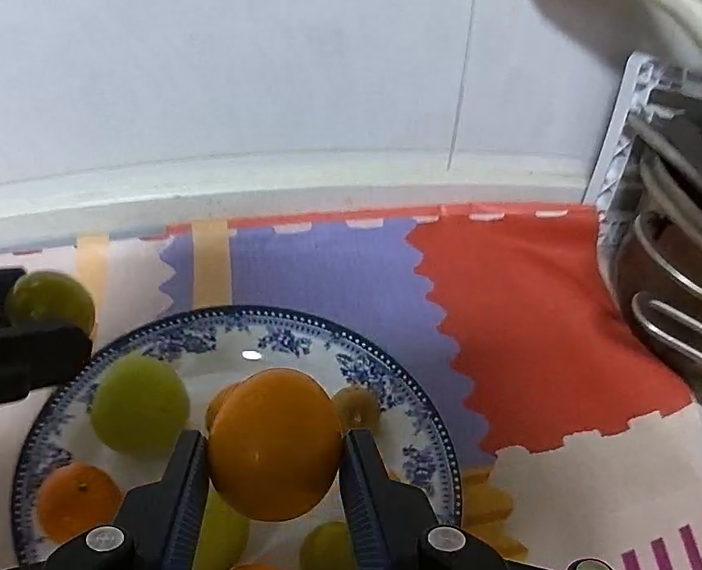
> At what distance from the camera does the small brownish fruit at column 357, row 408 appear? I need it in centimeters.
23.9 cm
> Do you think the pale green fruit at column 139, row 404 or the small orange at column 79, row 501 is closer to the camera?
the small orange
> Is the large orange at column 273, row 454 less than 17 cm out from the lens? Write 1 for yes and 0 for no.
1
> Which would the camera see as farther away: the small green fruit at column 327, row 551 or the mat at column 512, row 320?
the mat
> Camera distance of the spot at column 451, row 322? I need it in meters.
0.318 m
